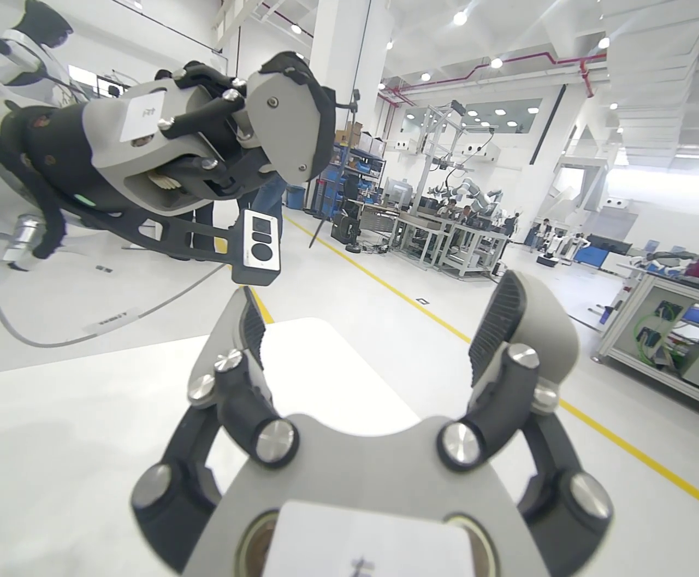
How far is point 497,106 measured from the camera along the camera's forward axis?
6601mm

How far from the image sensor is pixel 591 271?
20.838 ft

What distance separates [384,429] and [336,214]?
4.312m

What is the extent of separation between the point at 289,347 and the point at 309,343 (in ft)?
0.162

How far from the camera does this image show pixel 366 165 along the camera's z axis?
5.606 meters

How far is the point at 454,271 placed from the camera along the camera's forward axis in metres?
4.334

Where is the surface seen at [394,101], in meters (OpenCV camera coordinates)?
(0.672, -4.884, 7.012)

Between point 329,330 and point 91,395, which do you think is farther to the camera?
point 329,330

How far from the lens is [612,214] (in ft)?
19.173

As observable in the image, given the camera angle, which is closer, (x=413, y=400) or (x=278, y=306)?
(x=413, y=400)

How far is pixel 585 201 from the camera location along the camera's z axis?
19.390 feet

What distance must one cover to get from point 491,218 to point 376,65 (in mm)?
4002

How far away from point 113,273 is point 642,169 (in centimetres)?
914.1

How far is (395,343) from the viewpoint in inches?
74.65

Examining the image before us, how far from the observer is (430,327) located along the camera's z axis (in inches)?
90.07

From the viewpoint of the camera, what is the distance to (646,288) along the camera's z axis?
213.6cm

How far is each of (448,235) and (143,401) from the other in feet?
13.780

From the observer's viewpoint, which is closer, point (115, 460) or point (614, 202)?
point (115, 460)

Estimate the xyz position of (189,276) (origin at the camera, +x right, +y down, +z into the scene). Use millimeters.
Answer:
(-1556, 57, 2083)

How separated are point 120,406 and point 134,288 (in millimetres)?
1977

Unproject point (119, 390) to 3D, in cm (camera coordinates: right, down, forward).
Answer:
(-36.5, 17.5, 35.3)

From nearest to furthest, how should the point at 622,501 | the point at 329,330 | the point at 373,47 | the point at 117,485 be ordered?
the point at 117,485 → the point at 329,330 → the point at 622,501 → the point at 373,47

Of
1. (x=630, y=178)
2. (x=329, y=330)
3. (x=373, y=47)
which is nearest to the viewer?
(x=329, y=330)
